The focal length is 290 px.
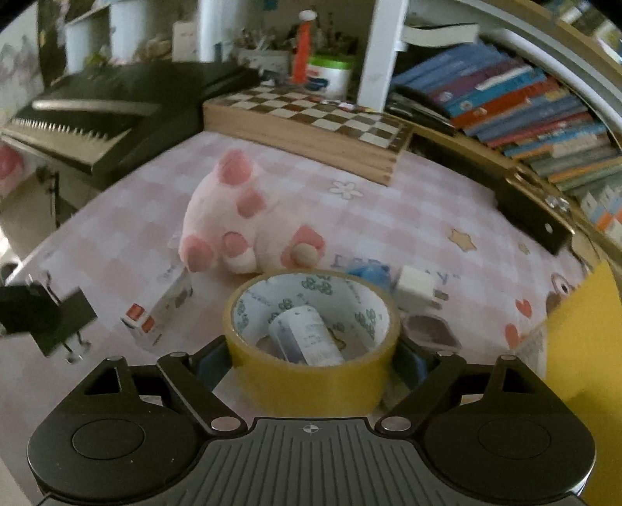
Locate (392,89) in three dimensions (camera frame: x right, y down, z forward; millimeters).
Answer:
(133, -301, 407)

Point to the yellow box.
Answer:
(587, 343)

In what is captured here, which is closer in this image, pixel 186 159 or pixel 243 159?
pixel 243 159

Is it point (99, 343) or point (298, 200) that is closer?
point (99, 343)

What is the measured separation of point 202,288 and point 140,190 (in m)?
0.163

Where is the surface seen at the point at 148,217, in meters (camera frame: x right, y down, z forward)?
(-0.158, -0.050, 0.245)

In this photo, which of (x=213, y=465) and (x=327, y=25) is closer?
(x=213, y=465)

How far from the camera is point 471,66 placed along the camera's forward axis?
0.344 metres

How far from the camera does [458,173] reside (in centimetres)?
40.1

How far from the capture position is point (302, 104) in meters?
0.371

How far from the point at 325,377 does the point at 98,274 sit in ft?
0.699

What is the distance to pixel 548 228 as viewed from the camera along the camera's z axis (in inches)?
11.62

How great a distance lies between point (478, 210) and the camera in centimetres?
33.7

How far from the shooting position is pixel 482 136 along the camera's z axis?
1.363ft

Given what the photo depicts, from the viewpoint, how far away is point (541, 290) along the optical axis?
0.256 meters

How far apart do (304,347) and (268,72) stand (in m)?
0.624

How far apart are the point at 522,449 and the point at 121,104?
0.633m

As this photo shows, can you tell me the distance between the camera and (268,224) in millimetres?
173
